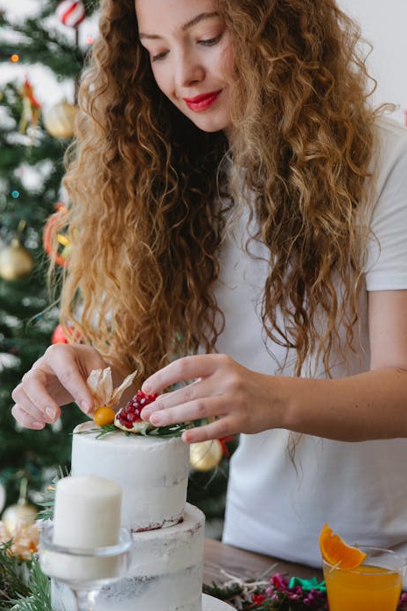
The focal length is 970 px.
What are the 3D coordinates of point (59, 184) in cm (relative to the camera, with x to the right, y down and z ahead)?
(-43, -36, 289)

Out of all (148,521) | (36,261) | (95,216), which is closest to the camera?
(148,521)

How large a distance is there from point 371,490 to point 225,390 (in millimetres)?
597

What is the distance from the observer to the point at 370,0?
3.15 meters

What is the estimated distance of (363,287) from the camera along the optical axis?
157 cm

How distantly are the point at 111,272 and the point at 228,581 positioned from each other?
0.61m

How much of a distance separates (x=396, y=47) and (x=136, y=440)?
231 cm

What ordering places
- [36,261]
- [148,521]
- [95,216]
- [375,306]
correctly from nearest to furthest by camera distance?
[148,521] → [375,306] → [95,216] → [36,261]

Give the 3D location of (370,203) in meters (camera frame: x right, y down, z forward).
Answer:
(0.27, -0.16, 1.55)

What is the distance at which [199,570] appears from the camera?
1.17 m

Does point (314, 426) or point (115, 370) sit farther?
point (115, 370)

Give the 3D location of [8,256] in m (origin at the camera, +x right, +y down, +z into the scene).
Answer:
(-0.55, -0.14, 2.74)

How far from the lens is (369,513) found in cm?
166

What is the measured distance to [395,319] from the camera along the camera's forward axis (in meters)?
1.50

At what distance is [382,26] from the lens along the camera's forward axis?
124 inches

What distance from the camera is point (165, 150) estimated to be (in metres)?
1.82

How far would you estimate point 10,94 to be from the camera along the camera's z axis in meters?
2.88

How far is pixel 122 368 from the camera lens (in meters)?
1.71

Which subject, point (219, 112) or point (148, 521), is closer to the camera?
point (148, 521)

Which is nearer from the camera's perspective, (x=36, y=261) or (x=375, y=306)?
(x=375, y=306)

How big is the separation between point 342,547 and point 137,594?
0.99ft

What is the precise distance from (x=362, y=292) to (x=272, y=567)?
0.47 meters

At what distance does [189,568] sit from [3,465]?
76.1 inches
